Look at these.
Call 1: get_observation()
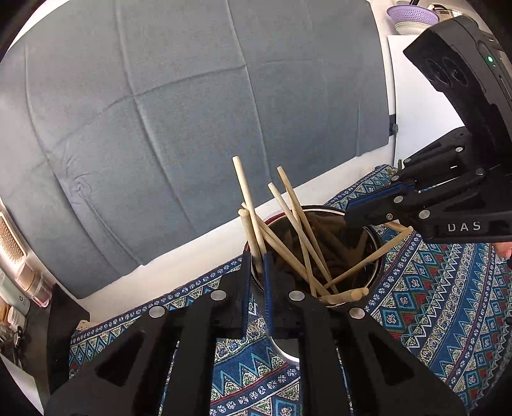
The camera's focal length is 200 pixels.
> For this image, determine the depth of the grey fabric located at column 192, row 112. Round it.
approximately 30cm
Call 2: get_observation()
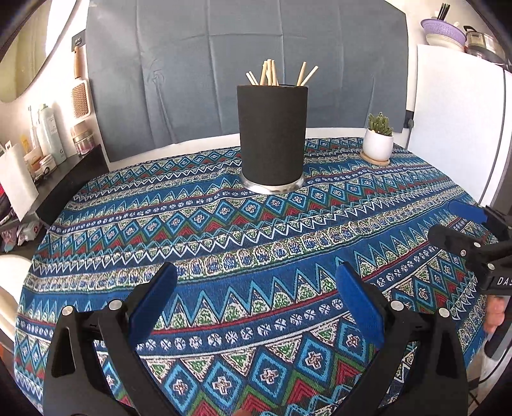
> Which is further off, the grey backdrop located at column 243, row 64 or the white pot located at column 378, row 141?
the grey backdrop
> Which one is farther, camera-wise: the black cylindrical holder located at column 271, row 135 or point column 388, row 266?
the black cylindrical holder located at column 271, row 135
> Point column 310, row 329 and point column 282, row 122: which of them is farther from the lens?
point column 282, row 122
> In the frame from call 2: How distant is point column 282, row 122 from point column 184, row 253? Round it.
approximately 21cm
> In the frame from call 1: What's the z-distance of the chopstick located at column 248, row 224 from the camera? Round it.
approximately 15cm
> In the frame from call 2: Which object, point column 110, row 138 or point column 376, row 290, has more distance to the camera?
point column 110, row 138
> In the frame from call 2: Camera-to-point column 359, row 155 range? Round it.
approximately 44cm
